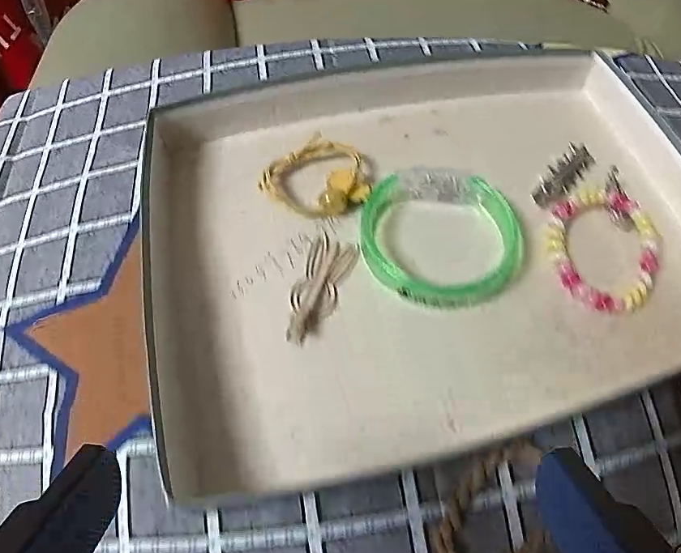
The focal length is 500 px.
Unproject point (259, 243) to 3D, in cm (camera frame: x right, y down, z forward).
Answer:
(-3.9, -1.6, 23.9)

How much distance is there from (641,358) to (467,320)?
0.088 meters

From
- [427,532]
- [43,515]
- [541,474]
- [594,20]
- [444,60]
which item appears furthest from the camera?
[594,20]

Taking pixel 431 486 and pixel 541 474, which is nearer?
pixel 541 474

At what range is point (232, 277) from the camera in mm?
229

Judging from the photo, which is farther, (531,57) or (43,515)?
(531,57)

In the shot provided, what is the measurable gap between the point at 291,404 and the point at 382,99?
18.7cm

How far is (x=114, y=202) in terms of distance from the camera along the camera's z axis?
0.264 meters

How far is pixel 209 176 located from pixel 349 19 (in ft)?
1.239

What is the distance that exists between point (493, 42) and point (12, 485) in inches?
16.38

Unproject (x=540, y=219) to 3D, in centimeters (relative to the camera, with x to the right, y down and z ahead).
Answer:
(10.3, -3.1, 24.4)

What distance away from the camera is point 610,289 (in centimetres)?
22.0

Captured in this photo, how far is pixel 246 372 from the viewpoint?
204 millimetres

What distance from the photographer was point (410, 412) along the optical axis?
194mm

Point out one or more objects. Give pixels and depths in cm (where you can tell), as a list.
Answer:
- shallow beige tray (484, 400): 19.5 cm
- pale wooden hair clip (318, 291): 22.2 cm
- braided brown rope bracelet (484, 529)
- yellow hair tie (314, 177)
- translucent green bangle (439, 238)
- silver spiked hair clip (561, 173): 25.1 cm

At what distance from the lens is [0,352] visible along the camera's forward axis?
0.216 metres

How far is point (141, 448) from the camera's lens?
0.191 metres

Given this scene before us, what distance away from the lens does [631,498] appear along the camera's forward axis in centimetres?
17.1
